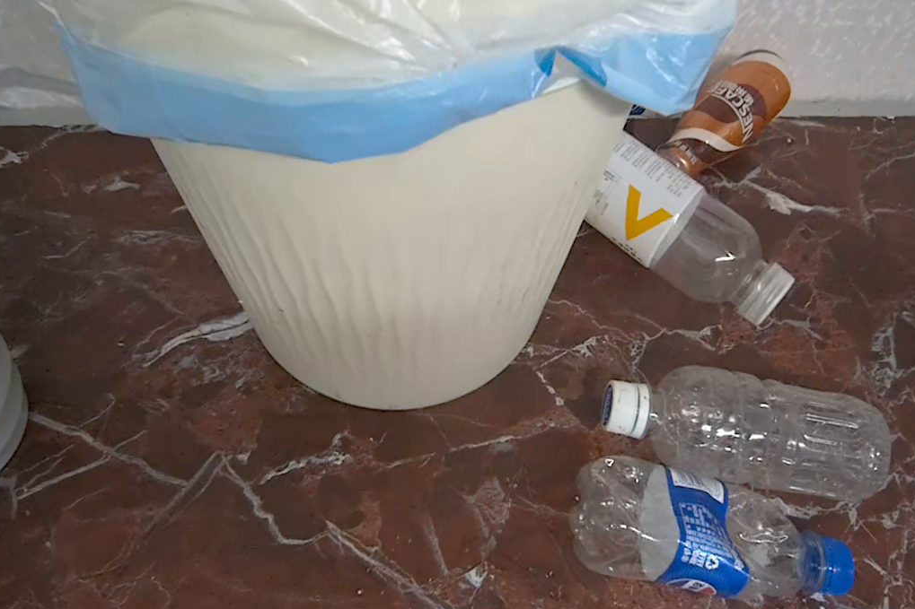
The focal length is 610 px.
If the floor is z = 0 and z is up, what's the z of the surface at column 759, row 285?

It's 4.6 centimeters up.

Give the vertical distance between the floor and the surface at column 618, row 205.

It's 5.7 centimeters up.

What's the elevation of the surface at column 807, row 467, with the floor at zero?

It's 4.7 centimeters up.

